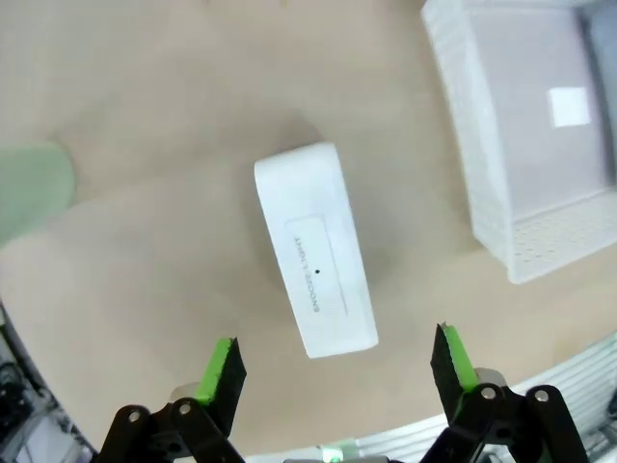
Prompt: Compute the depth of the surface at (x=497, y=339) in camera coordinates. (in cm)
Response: 31.0 centimeters

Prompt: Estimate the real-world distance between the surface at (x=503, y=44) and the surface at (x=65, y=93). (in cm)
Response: 37.0 centimeters

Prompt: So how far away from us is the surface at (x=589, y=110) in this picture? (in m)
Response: 0.242 meters

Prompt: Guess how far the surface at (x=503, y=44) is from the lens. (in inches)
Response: 8.9 inches

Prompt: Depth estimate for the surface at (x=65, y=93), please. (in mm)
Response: 219 millimeters

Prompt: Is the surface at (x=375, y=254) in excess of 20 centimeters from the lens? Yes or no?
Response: yes

